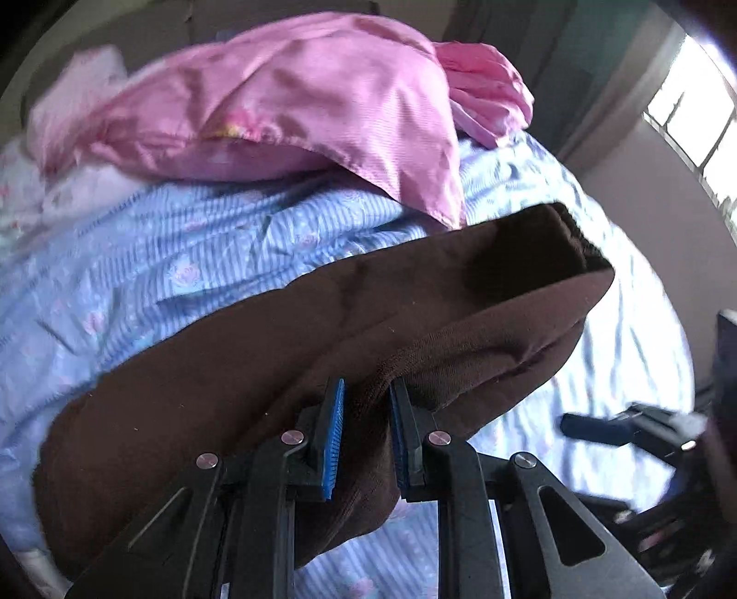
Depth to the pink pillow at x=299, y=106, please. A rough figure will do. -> about 208 millimetres
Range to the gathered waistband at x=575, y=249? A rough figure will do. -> about 202 millimetres
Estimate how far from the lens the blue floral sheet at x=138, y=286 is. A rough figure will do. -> about 172 millimetres
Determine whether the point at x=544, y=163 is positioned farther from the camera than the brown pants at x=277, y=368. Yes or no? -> yes
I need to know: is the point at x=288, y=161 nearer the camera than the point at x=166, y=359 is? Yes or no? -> no
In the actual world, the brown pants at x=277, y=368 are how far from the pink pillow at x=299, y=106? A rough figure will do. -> about 230 millimetres
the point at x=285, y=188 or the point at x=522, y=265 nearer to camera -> the point at x=522, y=265
